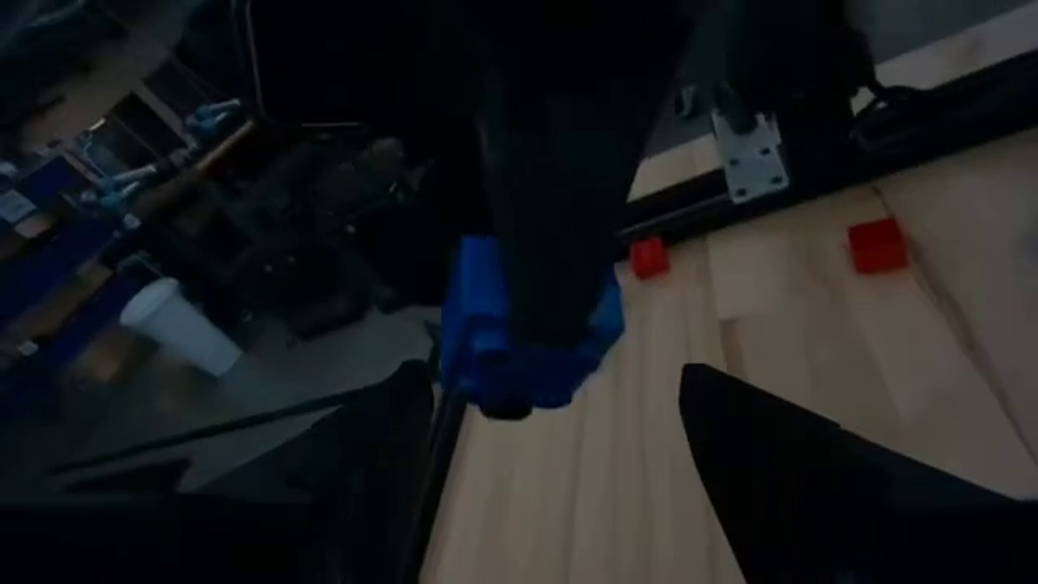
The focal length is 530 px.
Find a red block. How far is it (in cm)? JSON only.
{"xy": [878, 240], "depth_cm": 37.4}
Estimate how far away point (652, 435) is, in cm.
38.7
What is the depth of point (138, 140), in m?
4.150
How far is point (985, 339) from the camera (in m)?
0.310
